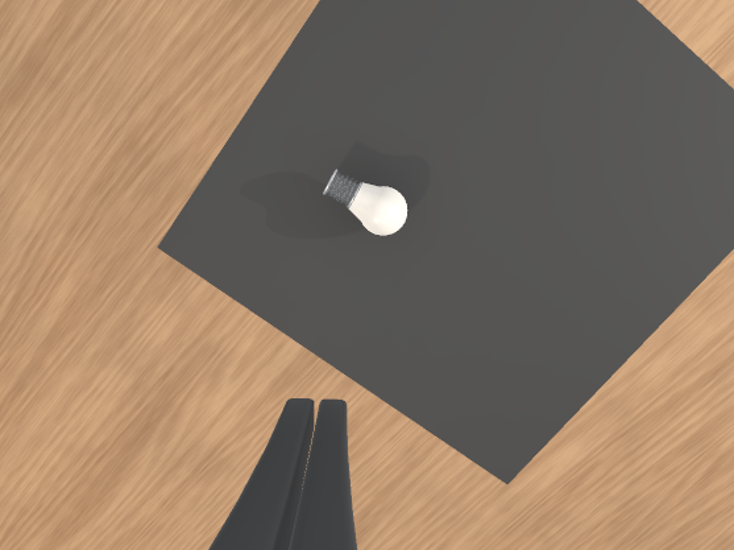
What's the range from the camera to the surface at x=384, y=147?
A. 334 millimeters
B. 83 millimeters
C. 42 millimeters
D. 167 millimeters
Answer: A. 334 millimeters
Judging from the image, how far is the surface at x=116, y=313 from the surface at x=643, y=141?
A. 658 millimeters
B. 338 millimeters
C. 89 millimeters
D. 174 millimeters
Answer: B. 338 millimeters
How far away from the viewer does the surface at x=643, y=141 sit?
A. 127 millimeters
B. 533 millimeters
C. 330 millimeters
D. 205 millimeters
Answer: C. 330 millimeters
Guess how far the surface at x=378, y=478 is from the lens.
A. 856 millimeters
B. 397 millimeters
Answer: B. 397 millimeters
